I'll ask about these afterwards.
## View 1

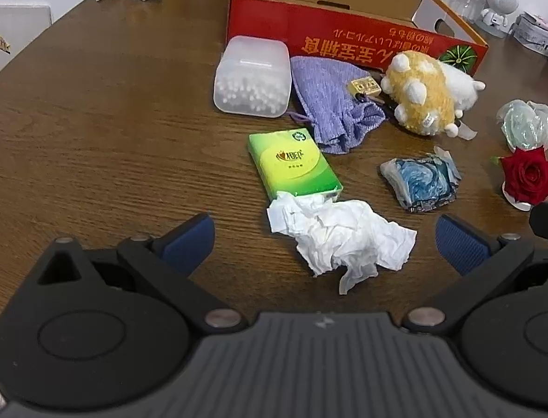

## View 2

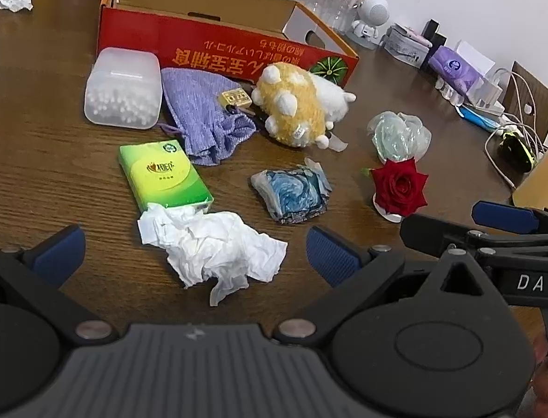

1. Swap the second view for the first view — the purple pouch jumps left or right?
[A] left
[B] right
B
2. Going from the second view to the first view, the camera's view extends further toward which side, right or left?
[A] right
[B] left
B
